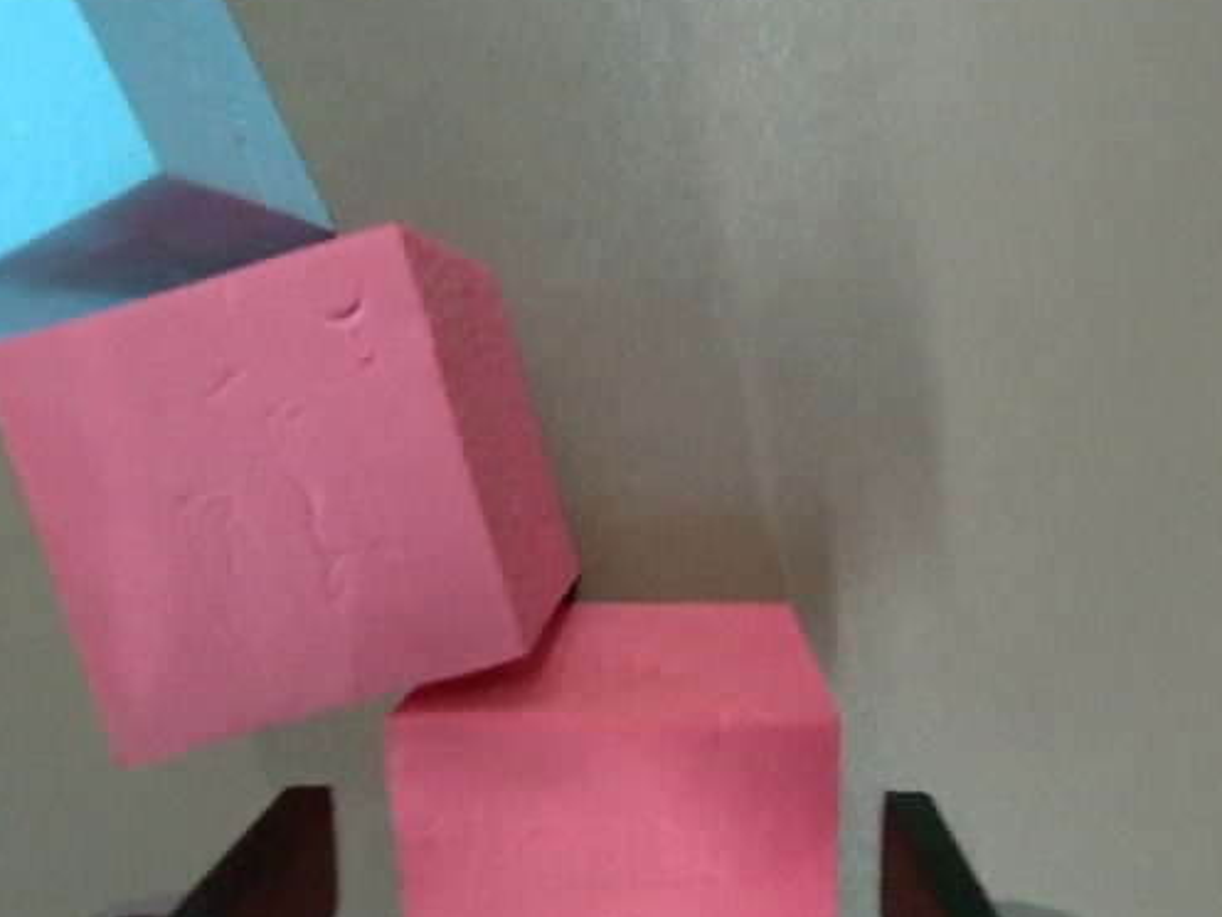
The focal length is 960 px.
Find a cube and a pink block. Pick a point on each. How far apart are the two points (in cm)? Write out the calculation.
Cube: pixel (82, 149), depth ≈ 11.9 cm
Pink block: pixel (284, 474), depth ≈ 12.5 cm
Gap in the image plane ≈ 4.7 cm
Depth gap = 12.5 − 11.9 = 0.6 cm
Straight-line distance = √(gap in the image plane² + depth gap²) = √(4.7² + 0.6²) = 4.7 cm
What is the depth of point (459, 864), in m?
0.132
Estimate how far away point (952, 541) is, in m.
0.184
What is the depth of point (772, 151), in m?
0.174
